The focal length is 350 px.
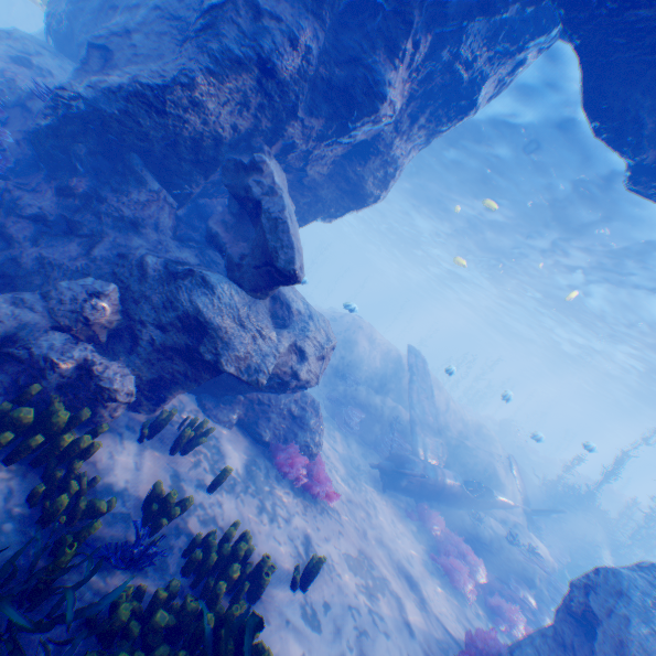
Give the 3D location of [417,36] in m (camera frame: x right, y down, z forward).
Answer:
(1.72, -5.61, 6.89)

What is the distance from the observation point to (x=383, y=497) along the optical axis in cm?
1210

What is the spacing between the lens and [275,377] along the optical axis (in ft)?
23.6

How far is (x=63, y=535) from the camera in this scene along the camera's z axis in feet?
13.5

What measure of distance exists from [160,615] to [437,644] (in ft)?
18.2

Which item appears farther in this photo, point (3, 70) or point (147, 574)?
point (3, 70)

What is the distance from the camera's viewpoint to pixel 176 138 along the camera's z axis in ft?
21.4

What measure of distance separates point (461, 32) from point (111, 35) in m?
7.61

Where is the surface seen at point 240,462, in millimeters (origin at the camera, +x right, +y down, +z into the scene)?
(-1833, 2838, 7382)

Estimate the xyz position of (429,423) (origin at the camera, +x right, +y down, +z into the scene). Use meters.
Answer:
(4.73, 4.49, 16.38)

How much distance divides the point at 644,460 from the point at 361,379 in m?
87.0

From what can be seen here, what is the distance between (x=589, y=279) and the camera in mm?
19710

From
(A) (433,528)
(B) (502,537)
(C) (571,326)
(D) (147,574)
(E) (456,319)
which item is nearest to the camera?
(D) (147,574)

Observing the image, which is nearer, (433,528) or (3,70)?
(3,70)

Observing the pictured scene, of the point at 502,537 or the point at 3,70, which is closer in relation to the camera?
the point at 3,70

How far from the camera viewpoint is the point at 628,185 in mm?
7361

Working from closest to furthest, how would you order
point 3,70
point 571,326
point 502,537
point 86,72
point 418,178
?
point 86,72
point 3,70
point 502,537
point 418,178
point 571,326

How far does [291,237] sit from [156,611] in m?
5.25

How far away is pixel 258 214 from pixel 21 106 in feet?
22.0

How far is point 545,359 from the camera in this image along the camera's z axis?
157ft

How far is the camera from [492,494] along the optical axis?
47.4ft

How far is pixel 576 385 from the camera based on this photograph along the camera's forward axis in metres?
49.5

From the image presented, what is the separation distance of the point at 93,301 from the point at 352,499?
8510 millimetres
